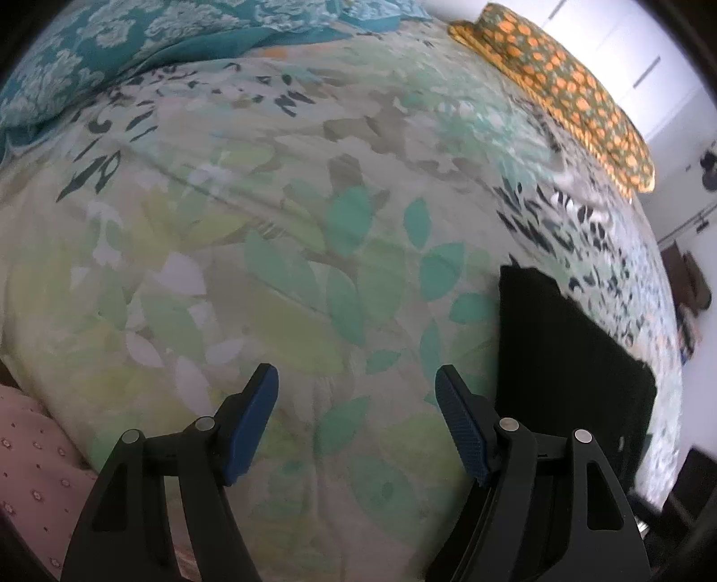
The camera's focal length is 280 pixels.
- the spot at (267, 265) camera depth: 15.7cm
- lens-to-pale quilted bedspread seen at (278, 250) distance: 16.3cm
- the spot at (408, 357) depth from viewpoint: 16.2cm
- distance from the pale quilted bedspread seen at (278, 250) to the spot at (273, 214): 2.8cm
- the spot at (557, 352) camera depth: 14.9cm
- estimated 3D distance, the spot at (304, 365) to the spot at (557, 352): 16.5cm
